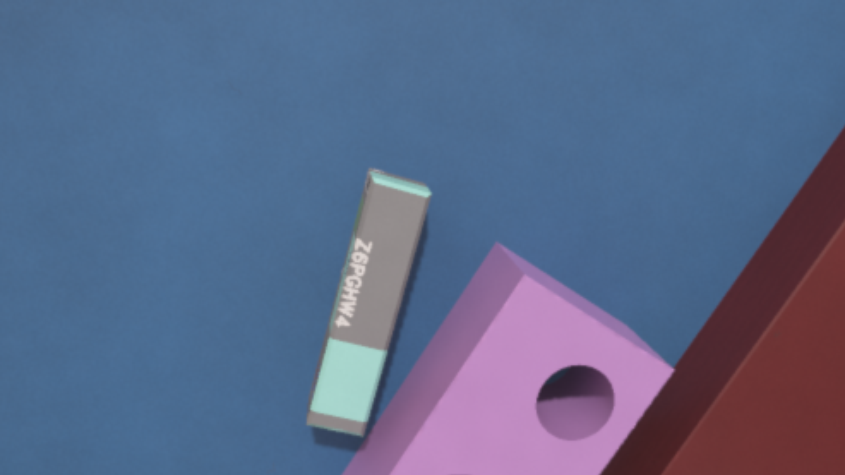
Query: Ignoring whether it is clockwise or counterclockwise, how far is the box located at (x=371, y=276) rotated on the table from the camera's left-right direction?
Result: About 74 deg
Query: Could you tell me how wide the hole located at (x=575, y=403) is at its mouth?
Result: About 1.5 centimetres
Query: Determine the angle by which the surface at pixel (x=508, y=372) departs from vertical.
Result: About 90 deg
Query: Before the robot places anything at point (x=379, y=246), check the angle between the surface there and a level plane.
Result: About 0 deg
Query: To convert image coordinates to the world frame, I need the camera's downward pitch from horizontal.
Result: About 78 deg
